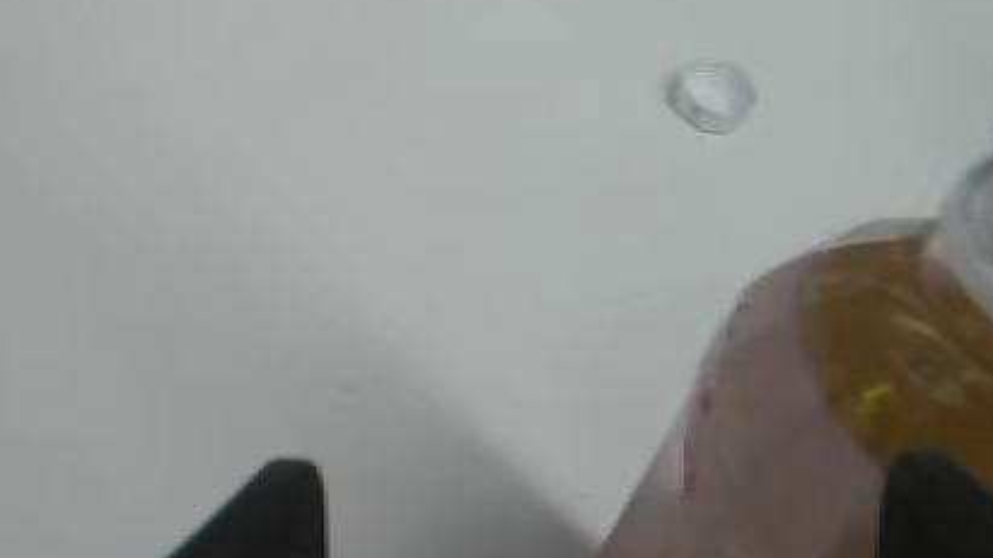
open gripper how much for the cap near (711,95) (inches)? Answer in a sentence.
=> The cap near (711,95) is roughly 1.4 in across.
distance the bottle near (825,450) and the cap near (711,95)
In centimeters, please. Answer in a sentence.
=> The real-world distance between the bottle near (825,450) and the cap near (711,95) is approximately 30.1 cm.
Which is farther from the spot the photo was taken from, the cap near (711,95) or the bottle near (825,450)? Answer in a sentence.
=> Comparing the bottle near (825,450) and the cap near (711,95), the more distant object is the cap.
